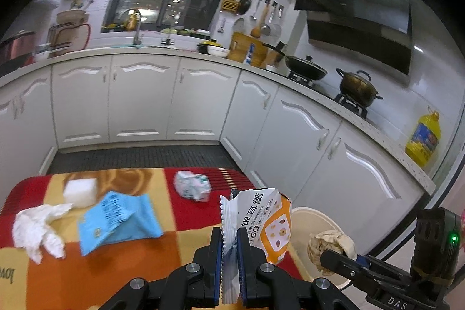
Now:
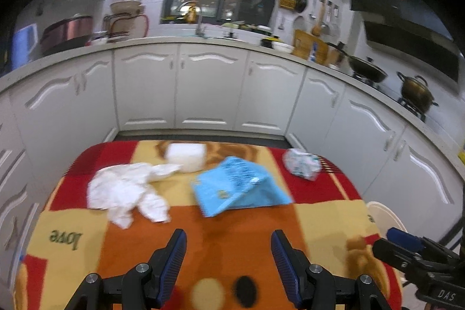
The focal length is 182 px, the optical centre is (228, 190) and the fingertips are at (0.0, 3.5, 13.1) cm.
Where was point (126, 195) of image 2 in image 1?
[34, 237]
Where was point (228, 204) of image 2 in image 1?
[99, 242]
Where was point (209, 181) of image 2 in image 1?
[91, 218]
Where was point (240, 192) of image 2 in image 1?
[108, 231]
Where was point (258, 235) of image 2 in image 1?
[131, 266]
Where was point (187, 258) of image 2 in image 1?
[78, 289]
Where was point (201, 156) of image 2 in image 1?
[90, 192]
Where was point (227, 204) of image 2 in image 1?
[98, 242]
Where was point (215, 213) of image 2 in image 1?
[92, 250]
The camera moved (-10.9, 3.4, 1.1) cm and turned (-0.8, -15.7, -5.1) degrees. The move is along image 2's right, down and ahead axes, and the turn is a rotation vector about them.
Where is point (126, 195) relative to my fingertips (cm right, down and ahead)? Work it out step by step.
Same point in image 1: (34, 237)
Lens distortion: too large to triangulate
Estimated depth ≈ 18.9 cm
Right of the camera ≈ -12.0 cm
Down from the camera ≈ 0.6 cm
Offset = (right, down, depth) − fingertips = (-12.0, 0.6, 18.9) − (0.0, 3.5, 13.1) = (-12.0, -2.9, 5.8) cm
Is that point where the fingertips would close? no
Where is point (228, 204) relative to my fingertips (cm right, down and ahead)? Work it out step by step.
Same point in image 1: (99, 242)
Lens distortion: too large to triangulate
Estimated depth ≈ 19.5 cm
Right of the camera = (x − centre x) × depth ÷ focal length = (228 − 228) × 19.5 ÷ 182 = 0.0 cm
Down from the camera = (y − centre y) × depth ÷ focal length = (204 − 190) × 19.5 ÷ 182 = 1.5 cm
Offset = (right, down, depth) − fingertips = (0.0, 1.5, 19.5) − (0.0, 3.5, 13.1) = (0.0, -2.0, 6.4) cm
Is that point where the fingertips would close? no
